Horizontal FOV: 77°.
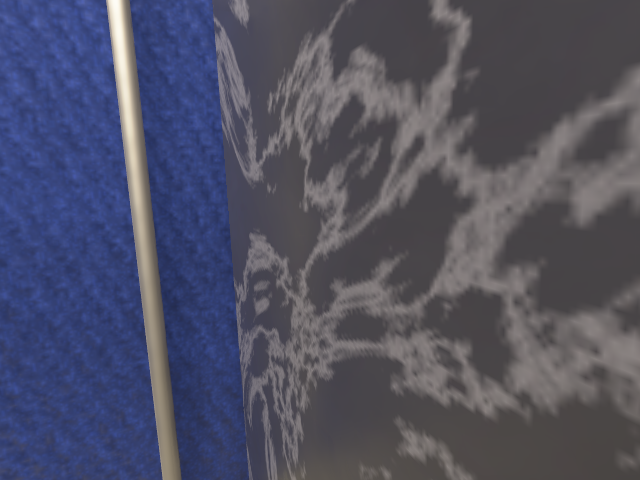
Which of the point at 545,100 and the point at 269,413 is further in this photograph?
the point at 269,413

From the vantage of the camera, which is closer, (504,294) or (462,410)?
(504,294)

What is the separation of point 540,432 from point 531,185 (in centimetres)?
9.0

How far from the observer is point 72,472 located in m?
0.666

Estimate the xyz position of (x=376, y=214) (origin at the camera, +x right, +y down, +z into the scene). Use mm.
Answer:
(33, -15, 234)

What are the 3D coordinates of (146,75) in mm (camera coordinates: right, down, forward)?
(-271, -257, 631)

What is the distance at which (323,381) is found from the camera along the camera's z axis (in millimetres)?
336

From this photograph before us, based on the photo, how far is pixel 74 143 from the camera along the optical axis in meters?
0.604

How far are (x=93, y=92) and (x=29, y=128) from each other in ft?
0.334

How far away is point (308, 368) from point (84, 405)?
1.642ft

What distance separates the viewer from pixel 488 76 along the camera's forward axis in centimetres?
15.3

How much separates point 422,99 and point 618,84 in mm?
86

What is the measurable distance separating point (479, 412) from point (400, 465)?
8.9 cm

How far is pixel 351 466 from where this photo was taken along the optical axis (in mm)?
303

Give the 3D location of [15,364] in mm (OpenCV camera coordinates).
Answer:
(-462, 189, 611)

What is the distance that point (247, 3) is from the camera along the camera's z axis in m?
0.417

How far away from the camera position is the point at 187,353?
2.355ft

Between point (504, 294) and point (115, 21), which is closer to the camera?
point (504, 294)

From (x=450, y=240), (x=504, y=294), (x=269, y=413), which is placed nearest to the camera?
(x=504, y=294)

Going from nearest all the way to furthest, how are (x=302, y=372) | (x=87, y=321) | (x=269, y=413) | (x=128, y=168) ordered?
(x=302, y=372), (x=269, y=413), (x=128, y=168), (x=87, y=321)

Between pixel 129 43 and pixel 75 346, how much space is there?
46.3cm

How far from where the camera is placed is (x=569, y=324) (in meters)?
0.134

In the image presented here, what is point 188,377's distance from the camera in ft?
2.377
